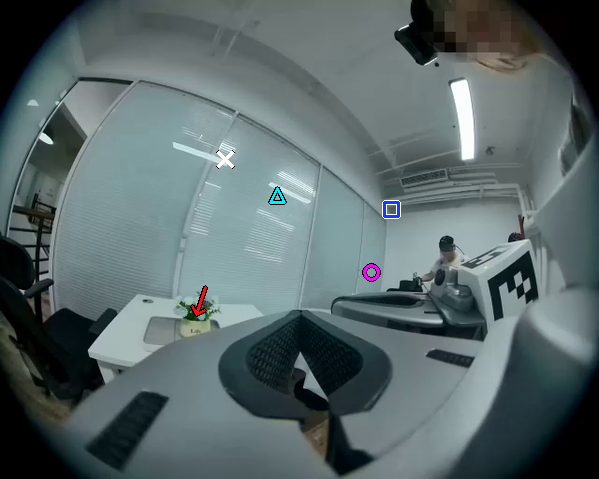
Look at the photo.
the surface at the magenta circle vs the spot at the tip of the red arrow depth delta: 6.4 feet
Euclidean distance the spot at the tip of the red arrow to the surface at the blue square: 12.4 feet
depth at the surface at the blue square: 9.8 feet
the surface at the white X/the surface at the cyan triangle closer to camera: the surface at the white X
